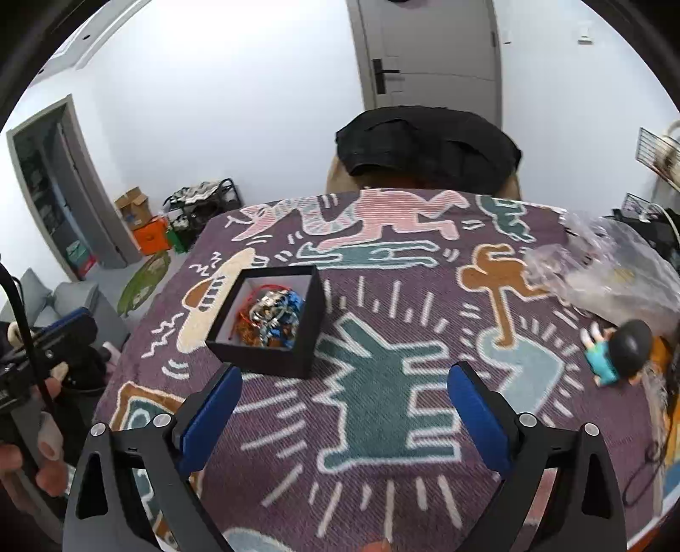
From the camera, how far is point (126, 264)? Report lengths in cm. Format: JSON
Answer:
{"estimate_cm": 215.9}
Measured from the camera, is point (412, 269) farther than point (392, 73)? Format: JSON
Answer:
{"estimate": false}
Is point (521, 185) or is point (143, 169) the farther one from the camera? Format: JSON
Answer:
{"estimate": "point (143, 169)"}
